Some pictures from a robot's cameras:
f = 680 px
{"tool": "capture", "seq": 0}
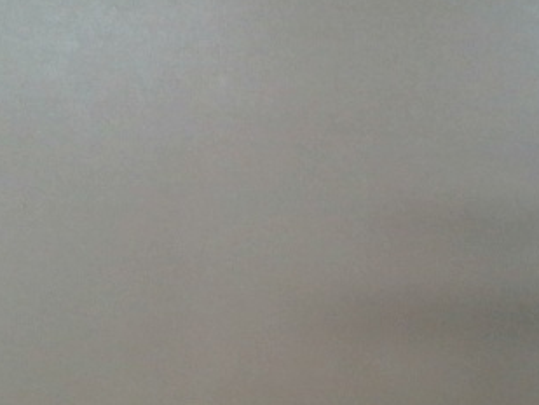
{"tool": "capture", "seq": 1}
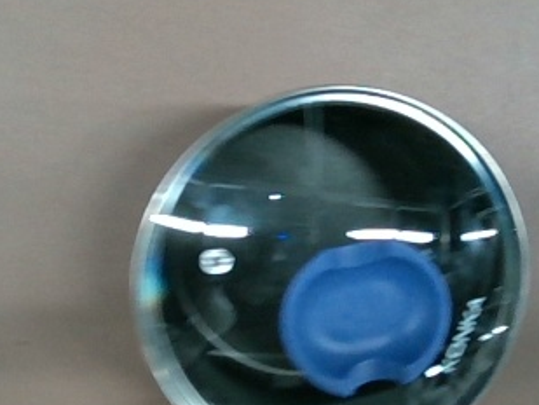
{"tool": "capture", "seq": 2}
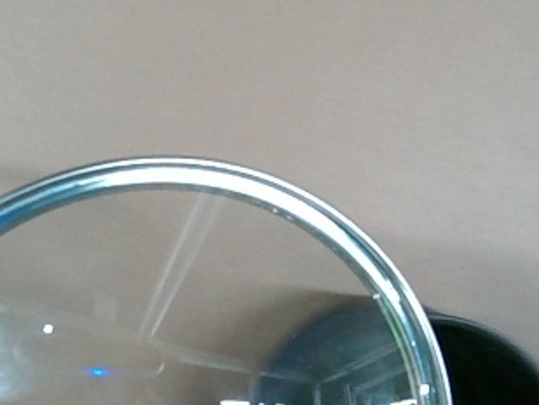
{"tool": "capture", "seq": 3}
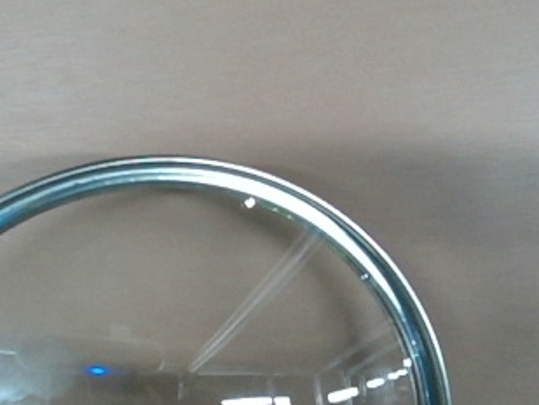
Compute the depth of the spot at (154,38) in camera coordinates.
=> Around 21.2 cm.
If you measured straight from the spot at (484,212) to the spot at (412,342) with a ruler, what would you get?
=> 5.4 cm
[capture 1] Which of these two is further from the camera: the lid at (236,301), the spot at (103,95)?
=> The spot at (103,95), I'd say.
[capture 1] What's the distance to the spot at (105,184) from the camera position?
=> Its depth is about 35.7 cm.
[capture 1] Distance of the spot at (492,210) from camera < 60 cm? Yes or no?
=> yes
